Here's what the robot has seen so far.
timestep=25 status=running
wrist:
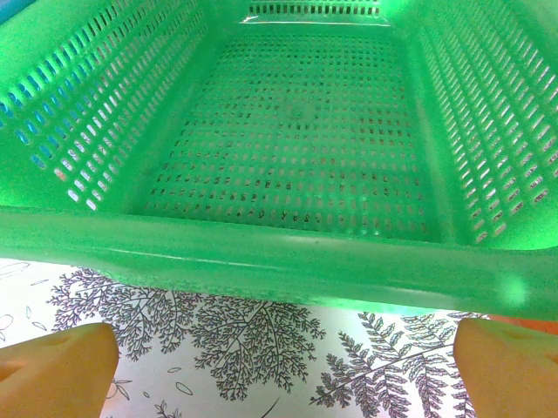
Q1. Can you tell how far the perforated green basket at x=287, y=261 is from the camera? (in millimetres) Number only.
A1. 76

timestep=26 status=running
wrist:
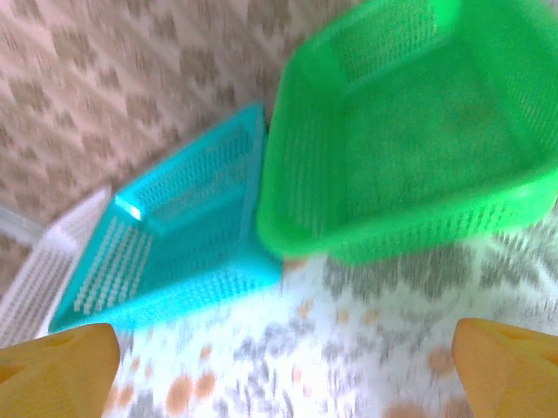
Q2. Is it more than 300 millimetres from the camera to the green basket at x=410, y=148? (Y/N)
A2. Y.

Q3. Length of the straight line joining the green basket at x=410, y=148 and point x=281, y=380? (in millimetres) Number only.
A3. 280

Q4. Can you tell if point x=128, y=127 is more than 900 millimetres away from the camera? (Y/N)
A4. N.

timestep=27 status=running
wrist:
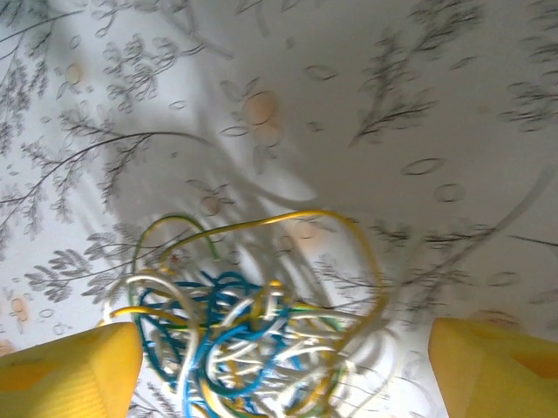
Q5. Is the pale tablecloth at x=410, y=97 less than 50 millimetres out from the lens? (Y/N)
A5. N.

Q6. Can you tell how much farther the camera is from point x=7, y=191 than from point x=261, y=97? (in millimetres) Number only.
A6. 56

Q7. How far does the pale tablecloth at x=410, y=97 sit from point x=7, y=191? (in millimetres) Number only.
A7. 200

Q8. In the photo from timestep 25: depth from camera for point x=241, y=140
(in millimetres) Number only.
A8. 246

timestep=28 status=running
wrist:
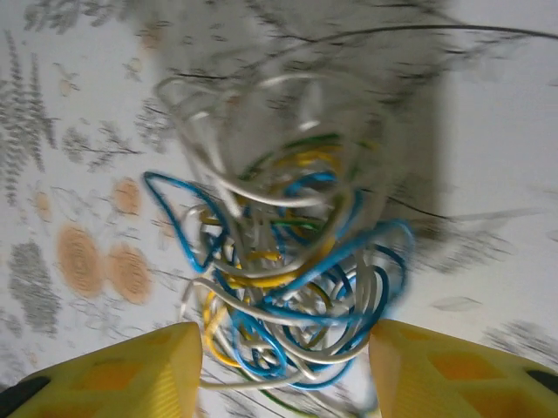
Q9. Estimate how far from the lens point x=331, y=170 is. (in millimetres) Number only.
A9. 102

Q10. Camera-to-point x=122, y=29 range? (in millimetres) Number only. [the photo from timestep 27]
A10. 139

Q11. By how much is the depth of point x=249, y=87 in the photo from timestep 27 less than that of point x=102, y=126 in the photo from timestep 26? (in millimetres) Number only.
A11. 513

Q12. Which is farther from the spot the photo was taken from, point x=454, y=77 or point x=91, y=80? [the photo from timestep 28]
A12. point x=91, y=80

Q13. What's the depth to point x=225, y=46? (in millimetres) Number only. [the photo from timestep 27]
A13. 124

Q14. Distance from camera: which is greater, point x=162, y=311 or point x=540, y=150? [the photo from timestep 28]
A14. point x=162, y=311

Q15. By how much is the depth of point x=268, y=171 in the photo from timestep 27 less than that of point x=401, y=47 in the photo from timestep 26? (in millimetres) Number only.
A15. 348

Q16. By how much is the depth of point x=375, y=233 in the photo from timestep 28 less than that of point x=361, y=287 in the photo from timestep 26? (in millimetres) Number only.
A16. 229

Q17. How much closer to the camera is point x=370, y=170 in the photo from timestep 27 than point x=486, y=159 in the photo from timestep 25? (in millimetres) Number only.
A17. 65

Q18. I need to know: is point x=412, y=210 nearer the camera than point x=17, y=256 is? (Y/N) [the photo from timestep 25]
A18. N.

